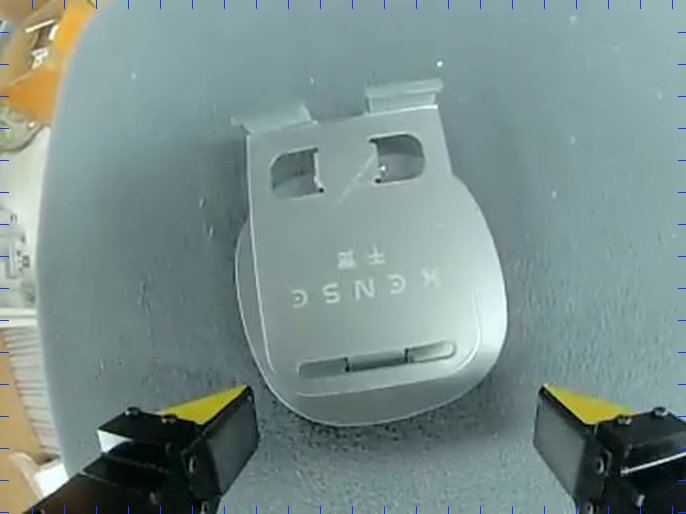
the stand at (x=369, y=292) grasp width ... 8.8 cm
